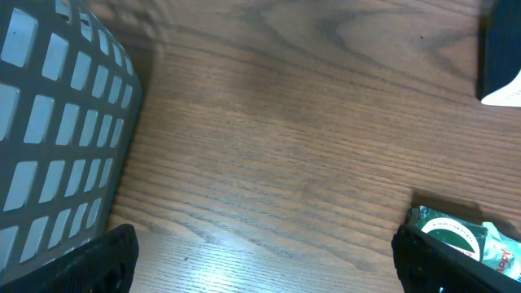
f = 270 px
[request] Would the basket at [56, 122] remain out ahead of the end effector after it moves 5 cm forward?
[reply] Yes
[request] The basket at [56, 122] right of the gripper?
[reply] No
